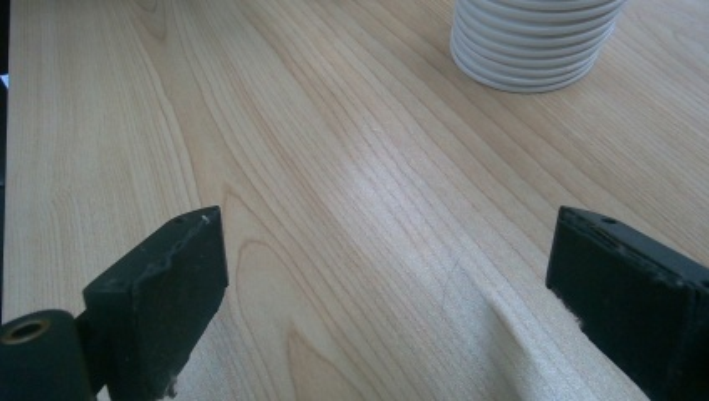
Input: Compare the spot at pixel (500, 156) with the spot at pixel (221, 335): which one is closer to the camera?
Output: The spot at pixel (221, 335)
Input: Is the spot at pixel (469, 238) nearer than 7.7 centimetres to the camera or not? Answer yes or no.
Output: No
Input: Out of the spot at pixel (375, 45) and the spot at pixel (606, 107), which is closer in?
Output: The spot at pixel (606, 107)
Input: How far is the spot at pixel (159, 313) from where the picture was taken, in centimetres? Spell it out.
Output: Seven centimetres
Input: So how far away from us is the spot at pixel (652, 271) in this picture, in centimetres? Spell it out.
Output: Six centimetres
